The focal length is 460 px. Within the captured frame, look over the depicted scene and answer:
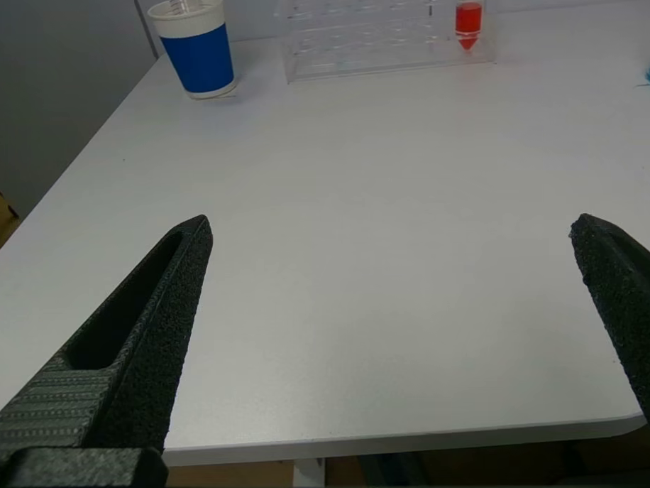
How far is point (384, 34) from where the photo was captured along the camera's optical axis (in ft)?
1.807

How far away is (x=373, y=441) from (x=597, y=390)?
0.113 meters

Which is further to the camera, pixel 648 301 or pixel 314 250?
pixel 314 250

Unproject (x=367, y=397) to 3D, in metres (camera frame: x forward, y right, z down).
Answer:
(0.235, 0.022, 0.079)

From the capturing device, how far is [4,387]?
27.7cm

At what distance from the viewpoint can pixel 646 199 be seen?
30.3 cm

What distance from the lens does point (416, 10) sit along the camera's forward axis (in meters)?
0.619

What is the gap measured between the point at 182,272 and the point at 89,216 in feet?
1.104

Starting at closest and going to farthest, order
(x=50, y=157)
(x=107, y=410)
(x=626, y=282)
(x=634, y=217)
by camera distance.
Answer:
1. (x=107, y=410)
2. (x=626, y=282)
3. (x=634, y=217)
4. (x=50, y=157)

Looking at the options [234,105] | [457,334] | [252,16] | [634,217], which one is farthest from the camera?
[252,16]

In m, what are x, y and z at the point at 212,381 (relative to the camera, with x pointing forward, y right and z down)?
(0.257, -0.061, 0.076)

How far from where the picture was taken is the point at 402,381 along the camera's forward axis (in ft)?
0.781

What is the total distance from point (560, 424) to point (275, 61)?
53.1 cm

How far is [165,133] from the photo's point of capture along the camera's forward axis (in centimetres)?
48.8

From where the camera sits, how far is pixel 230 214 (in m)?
0.366

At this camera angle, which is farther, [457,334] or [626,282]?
[457,334]

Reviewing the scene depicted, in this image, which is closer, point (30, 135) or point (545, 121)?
point (545, 121)

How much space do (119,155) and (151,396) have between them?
1.420ft

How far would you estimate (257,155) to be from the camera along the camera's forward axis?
425 mm

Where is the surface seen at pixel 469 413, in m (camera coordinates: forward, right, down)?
(0.220, 0.071, 0.083)

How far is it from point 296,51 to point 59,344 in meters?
0.414

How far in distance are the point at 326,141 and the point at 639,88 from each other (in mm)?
306

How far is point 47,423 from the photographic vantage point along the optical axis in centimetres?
6.8
